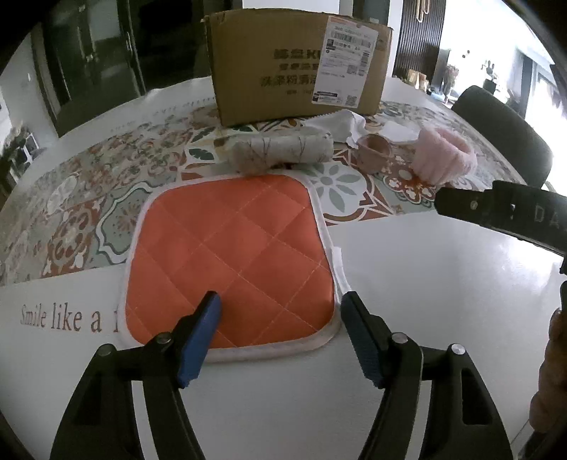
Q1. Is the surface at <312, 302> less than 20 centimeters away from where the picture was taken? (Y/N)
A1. Y

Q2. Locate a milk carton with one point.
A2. milk carton not visible

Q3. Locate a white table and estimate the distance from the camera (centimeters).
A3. <443, 283>, 13 centimeters

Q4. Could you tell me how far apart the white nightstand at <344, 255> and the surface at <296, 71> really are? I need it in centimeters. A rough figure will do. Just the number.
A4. not in view

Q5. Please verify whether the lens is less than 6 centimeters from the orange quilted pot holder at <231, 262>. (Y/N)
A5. N

